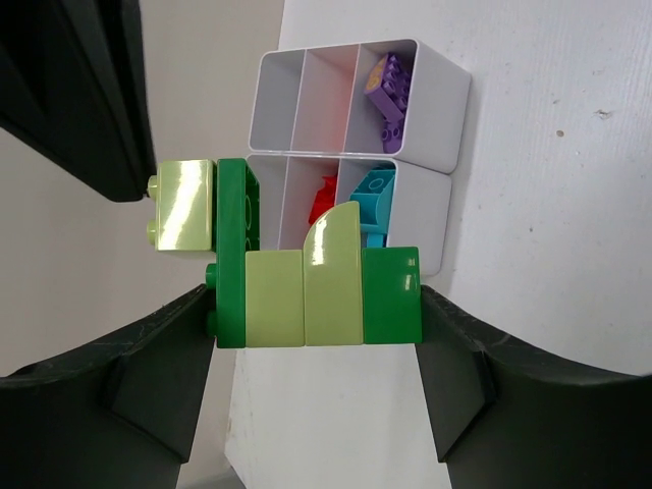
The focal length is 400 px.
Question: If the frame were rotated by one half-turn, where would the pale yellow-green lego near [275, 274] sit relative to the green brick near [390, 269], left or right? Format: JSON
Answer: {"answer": "right"}

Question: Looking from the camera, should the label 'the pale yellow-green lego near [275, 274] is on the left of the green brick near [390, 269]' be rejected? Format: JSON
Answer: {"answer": "no"}

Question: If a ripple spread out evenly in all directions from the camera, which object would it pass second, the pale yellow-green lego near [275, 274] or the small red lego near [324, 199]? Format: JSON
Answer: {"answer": "the small red lego"}

